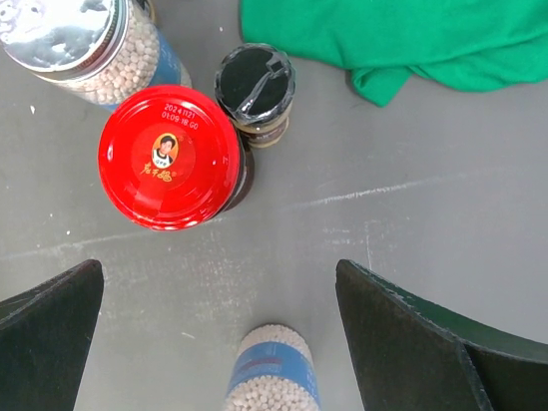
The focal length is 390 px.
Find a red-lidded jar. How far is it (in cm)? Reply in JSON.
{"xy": [176, 166], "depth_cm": 17.4}
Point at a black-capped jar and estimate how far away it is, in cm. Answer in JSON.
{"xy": [256, 74], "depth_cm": 19.5}
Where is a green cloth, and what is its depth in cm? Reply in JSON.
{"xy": [469, 31], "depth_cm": 26.2}
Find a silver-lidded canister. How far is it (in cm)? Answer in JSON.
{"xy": [74, 27], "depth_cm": 16.1}
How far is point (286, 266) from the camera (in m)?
0.306
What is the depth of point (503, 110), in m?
0.277
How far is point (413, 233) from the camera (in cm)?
29.2
